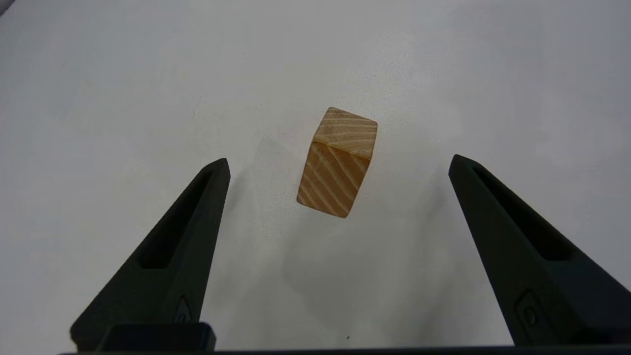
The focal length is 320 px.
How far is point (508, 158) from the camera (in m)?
0.15
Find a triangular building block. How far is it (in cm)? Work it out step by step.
Location: (337, 162)
Edges: (308, 153), (366, 172)
Apparent span = √((366 - 308)² + (172 - 153)²) = 61 px
Actual span ≈ 2.5 cm
Distance from the camera = focal length · actual span / apparent span = 320 · 2.5 / 61 = 13.1 cm
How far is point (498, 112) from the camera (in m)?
0.16
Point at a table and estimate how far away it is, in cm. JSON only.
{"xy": [98, 99], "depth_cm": 15.6}
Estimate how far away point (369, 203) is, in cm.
15.0
